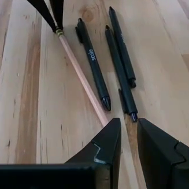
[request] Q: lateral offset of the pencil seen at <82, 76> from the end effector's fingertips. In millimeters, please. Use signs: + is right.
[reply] -48
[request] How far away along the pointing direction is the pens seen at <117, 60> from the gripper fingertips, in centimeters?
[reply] 13.1
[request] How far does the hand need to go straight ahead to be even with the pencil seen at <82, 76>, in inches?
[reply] 4.4
